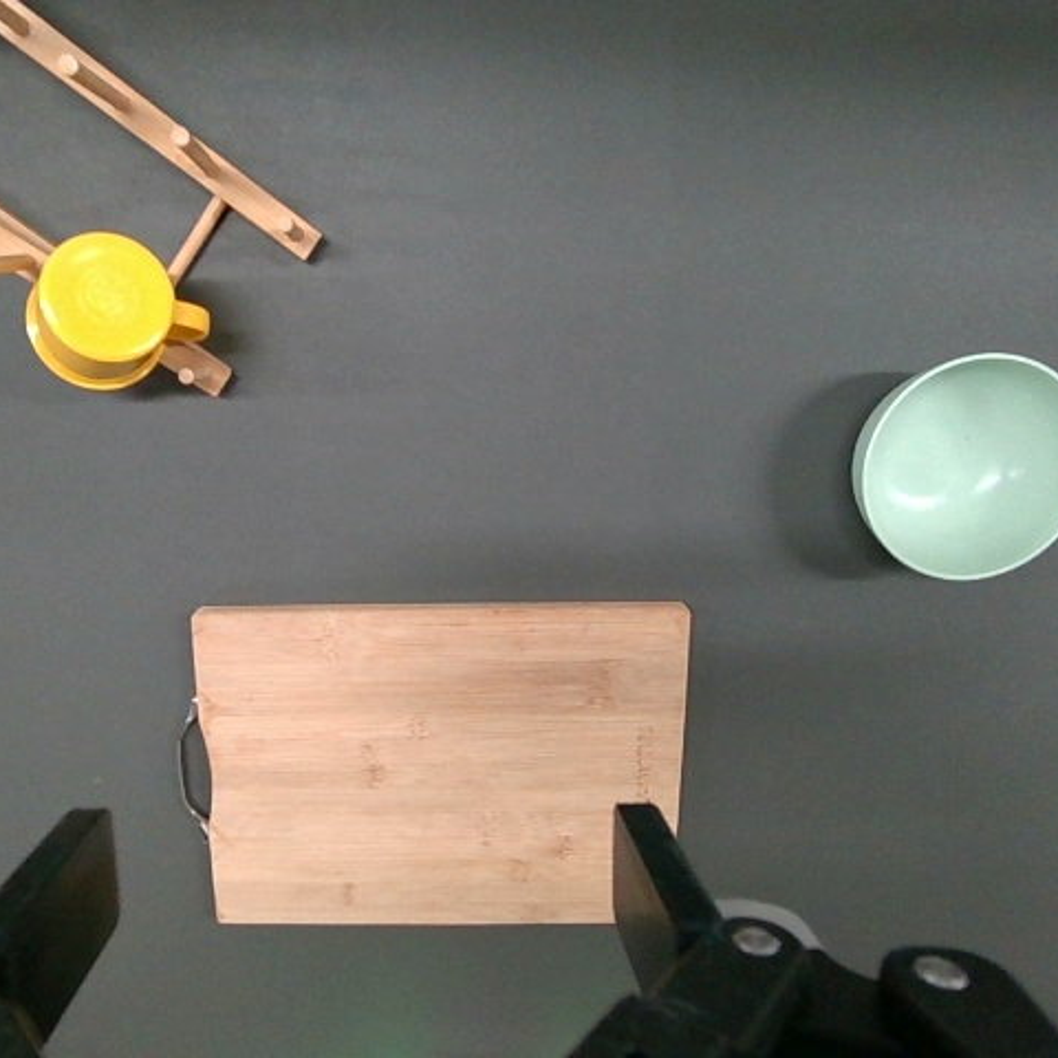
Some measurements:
(1) To slide the mint-green bowl at (x=975, y=457) toward the centre of the photo, which side of it should I push, right or left?
Solution: right
(2) To tow the mint-green bowl at (x=975, y=457) further from the centre of the photo, which side of it should the rope be tied to, right or left?
Solution: right
